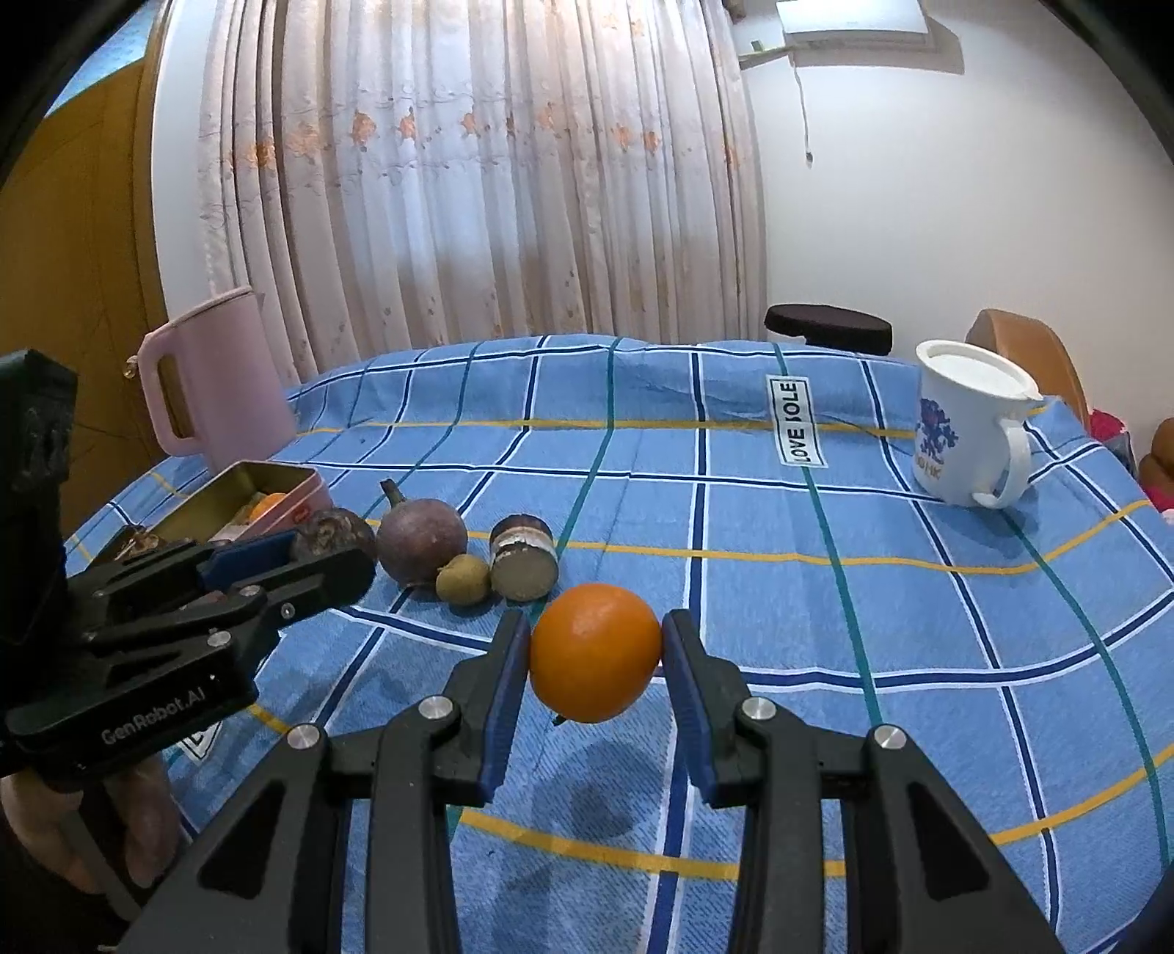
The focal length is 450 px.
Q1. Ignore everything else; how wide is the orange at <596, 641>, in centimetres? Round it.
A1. 3cm.

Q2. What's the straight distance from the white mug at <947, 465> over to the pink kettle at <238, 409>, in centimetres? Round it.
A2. 69cm.

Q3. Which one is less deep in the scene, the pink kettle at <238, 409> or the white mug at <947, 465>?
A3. The white mug.

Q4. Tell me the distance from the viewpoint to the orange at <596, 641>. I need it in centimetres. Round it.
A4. 11cm.

